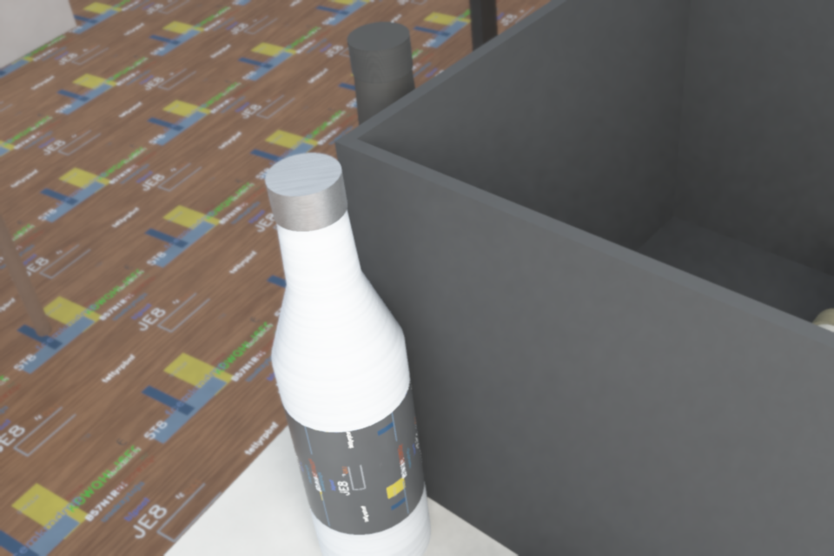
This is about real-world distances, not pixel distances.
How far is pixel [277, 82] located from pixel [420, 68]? 35.8 cm.
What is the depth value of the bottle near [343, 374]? 42.7 cm.
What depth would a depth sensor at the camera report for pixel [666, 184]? 69.3 cm.
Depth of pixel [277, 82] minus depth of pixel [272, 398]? 84.7 cm.
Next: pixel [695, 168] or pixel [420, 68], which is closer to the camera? Pixel [695, 168].
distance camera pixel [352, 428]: 44.4 cm.
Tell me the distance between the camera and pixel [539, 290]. 39.1 cm.
